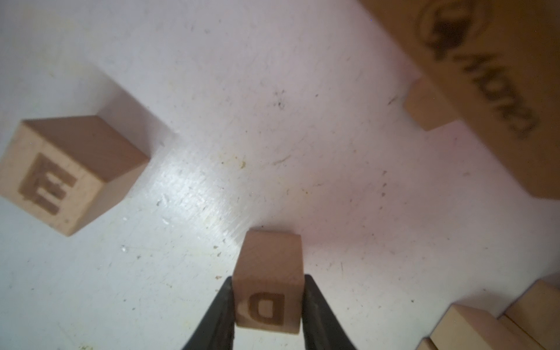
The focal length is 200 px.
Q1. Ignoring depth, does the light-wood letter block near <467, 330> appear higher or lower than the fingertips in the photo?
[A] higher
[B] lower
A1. [B] lower

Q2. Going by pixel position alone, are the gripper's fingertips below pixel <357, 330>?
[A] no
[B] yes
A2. [A] no

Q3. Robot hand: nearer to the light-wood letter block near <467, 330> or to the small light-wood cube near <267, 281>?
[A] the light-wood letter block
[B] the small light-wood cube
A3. [B] the small light-wood cube

